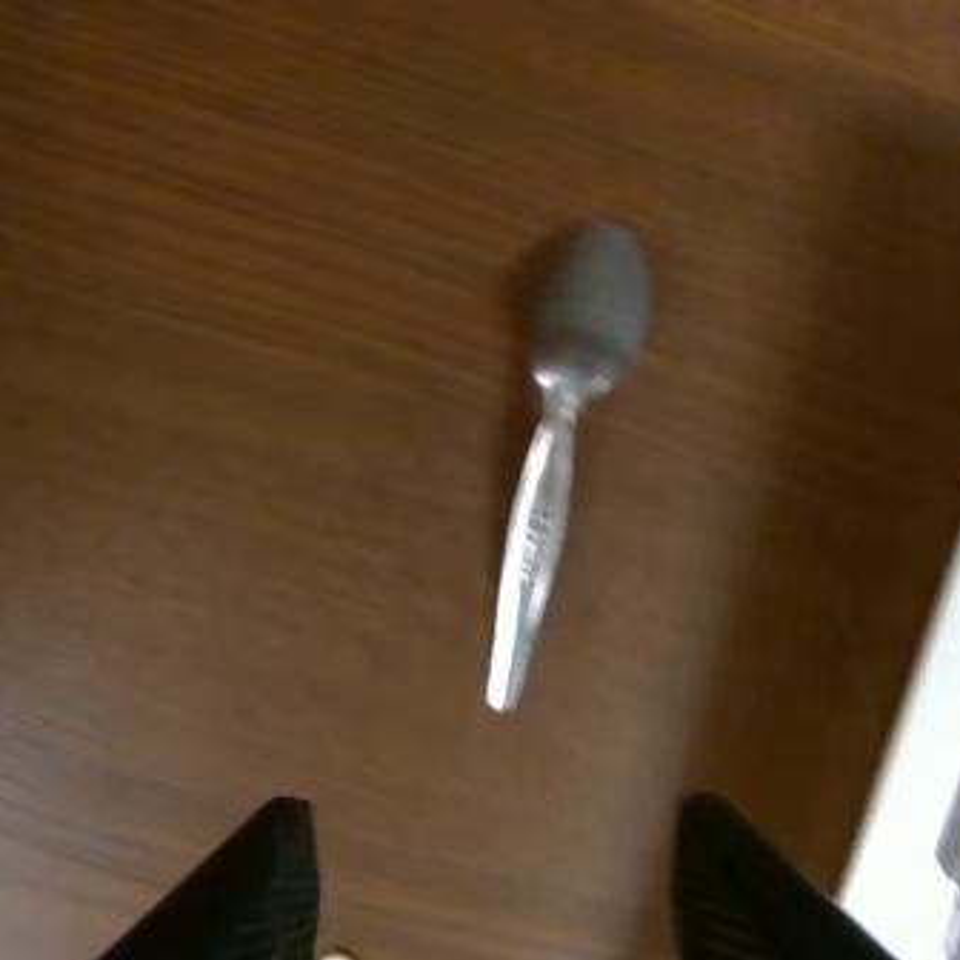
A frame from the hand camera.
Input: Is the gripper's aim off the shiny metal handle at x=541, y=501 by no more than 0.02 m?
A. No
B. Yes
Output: A
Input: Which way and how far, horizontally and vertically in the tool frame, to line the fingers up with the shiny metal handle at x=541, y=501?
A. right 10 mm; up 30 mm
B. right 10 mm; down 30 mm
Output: B
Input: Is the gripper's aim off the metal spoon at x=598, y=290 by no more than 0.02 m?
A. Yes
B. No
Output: B
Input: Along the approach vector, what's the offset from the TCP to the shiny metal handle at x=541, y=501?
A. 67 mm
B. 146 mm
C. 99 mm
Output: B
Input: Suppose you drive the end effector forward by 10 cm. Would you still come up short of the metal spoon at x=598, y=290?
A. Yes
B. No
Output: A
